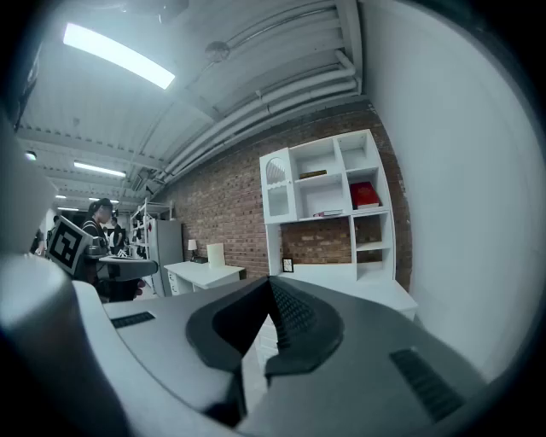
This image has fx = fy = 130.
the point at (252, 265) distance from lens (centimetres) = 156.1
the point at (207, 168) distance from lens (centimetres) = 209.5
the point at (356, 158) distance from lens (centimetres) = 103.7
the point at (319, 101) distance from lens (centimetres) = 110.5
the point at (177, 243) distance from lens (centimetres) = 216.8
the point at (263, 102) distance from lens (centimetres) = 111.4
